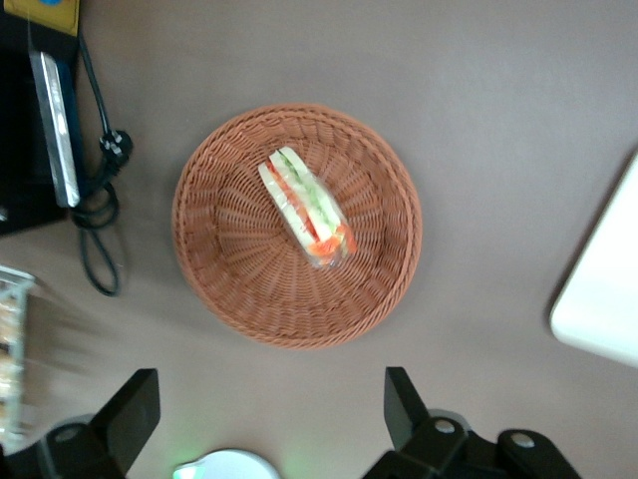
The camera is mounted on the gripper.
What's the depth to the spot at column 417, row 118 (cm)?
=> 45.8 centimetres
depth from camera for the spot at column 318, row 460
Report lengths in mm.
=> 608 millimetres
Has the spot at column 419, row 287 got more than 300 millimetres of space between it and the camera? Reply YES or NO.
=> YES
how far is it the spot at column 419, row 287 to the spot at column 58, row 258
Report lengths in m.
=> 0.512 metres
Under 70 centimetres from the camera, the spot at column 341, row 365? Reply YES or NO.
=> YES
